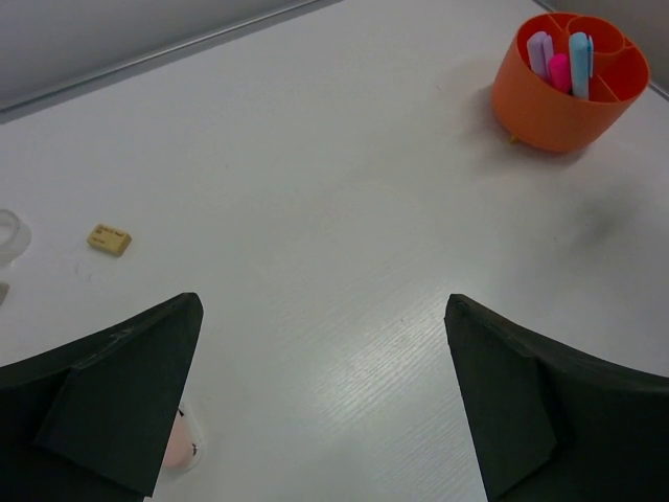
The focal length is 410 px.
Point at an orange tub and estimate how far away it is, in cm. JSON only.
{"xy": [549, 119], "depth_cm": 44.5}
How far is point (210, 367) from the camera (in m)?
0.353
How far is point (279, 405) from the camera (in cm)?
34.4
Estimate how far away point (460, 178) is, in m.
0.469
